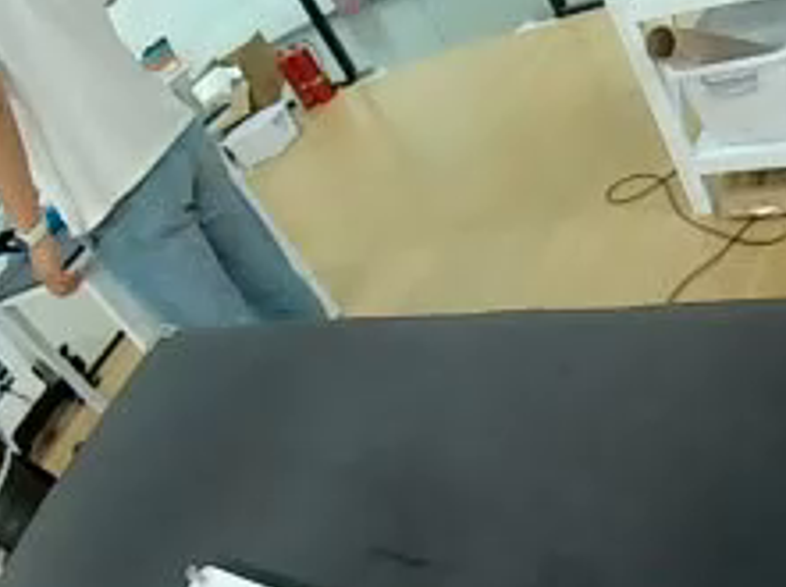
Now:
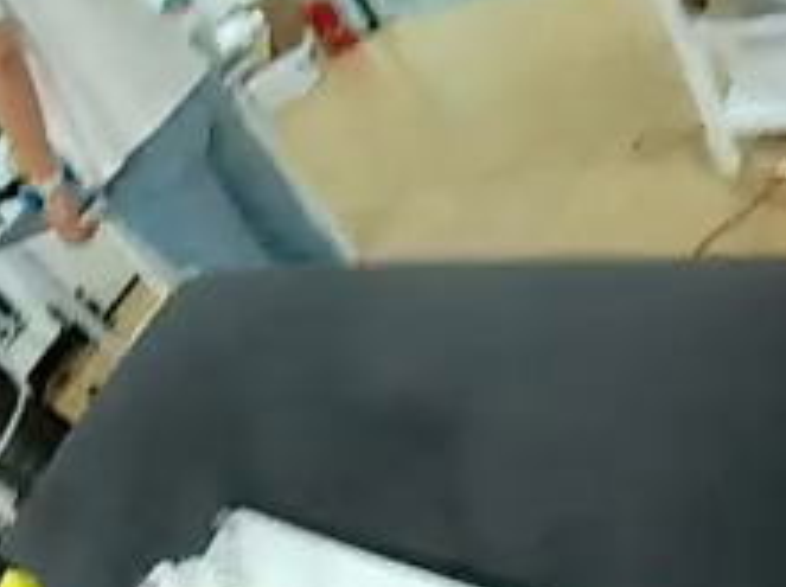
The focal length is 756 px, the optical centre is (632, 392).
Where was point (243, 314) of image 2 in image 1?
[215, 372]
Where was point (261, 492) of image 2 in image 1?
[231, 548]
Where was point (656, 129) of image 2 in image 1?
[628, 176]
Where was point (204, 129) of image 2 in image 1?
[188, 181]
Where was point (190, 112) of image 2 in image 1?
[174, 162]
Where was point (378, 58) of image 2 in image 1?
[356, 112]
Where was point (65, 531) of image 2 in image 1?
[48, 584]
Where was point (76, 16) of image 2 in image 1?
[63, 64]
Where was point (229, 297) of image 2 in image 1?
[208, 353]
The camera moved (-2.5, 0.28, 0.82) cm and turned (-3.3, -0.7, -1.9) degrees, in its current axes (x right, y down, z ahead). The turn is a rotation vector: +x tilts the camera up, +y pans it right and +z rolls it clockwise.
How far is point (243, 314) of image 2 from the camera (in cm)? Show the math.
Match in image 1: (215, 372)
Lens distortion: too large to triangulate
Depth by eye ≈ 60.7 cm
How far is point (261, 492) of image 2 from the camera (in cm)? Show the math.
Match in image 1: (231, 548)
Lens distortion: too large to triangulate
Depth by eye ≈ 44.1 cm
